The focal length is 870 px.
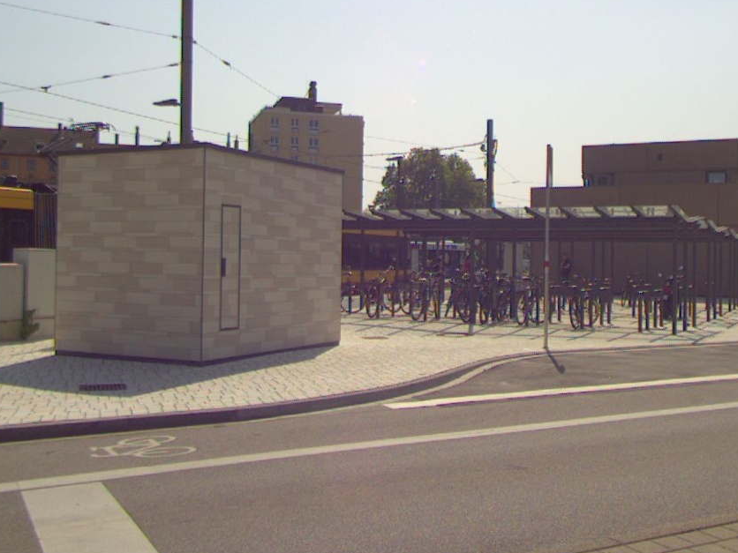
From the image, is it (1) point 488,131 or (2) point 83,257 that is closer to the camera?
(2) point 83,257

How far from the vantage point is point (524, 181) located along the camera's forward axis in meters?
39.0

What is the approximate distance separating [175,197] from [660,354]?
723cm

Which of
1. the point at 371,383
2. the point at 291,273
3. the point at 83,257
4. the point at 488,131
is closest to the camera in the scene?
the point at 371,383

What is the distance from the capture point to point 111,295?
486 inches

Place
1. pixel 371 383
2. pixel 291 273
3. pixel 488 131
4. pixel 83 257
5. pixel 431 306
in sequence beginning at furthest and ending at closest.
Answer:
pixel 488 131 → pixel 431 306 → pixel 291 273 → pixel 83 257 → pixel 371 383

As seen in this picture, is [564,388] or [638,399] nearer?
[638,399]

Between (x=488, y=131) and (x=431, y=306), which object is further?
(x=488, y=131)

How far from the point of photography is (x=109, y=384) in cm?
977

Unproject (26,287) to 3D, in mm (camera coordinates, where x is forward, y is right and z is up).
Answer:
(14551, -5634, -174)

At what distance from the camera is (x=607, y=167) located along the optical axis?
46361mm

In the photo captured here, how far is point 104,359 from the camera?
38.8ft

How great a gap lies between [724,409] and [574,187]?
1214 inches

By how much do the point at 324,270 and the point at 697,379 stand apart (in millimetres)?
6431

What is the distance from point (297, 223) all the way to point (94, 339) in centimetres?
348

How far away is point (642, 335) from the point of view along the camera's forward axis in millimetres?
15051

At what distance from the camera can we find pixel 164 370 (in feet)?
35.6

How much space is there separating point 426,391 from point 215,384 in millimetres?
2255

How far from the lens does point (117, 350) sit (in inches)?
484

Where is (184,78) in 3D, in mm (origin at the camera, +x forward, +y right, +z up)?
(18983, -4020, 4167)

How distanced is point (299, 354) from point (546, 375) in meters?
3.61

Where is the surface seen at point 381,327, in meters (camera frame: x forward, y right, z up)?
(17.64, 0.26, -0.98)

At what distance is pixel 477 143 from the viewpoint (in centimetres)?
3623
